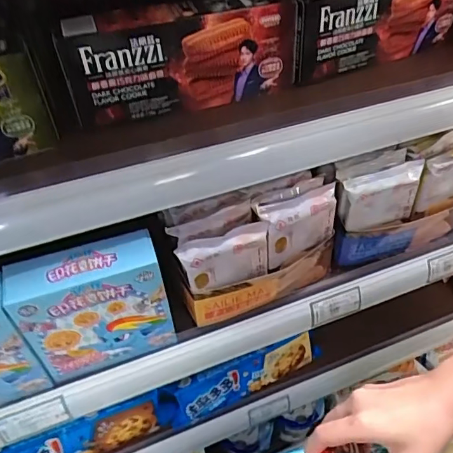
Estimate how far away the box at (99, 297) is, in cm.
43.3
